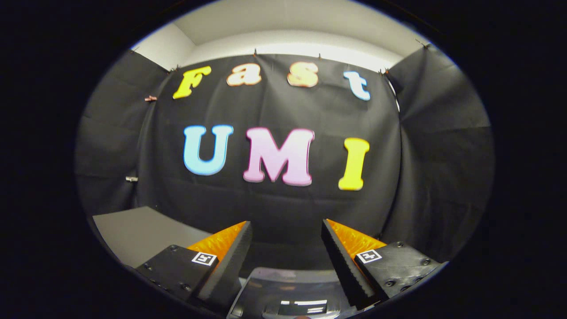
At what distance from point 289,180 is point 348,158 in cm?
36.5

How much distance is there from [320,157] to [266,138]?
1.059ft

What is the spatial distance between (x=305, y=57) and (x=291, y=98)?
488 mm

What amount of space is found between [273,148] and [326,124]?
34.0 centimetres

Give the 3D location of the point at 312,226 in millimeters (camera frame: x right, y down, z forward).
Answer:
(146, 441, 762)

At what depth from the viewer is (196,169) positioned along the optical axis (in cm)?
75.8

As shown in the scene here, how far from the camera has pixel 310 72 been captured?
787mm

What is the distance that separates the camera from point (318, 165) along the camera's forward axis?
2.533 feet

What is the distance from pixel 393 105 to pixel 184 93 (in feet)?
5.310

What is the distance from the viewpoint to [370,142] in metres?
0.772

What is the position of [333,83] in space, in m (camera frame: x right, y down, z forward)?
(0.311, -0.604, 0.785)

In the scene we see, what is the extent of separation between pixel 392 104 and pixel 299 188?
998 mm

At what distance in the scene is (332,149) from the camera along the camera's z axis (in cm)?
77.3

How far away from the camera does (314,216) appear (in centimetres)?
76.5

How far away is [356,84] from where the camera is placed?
0.783m

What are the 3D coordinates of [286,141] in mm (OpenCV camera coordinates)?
(-4, -130, 776)

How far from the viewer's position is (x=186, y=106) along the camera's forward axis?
0.752m

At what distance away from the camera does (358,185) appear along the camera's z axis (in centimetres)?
76.5
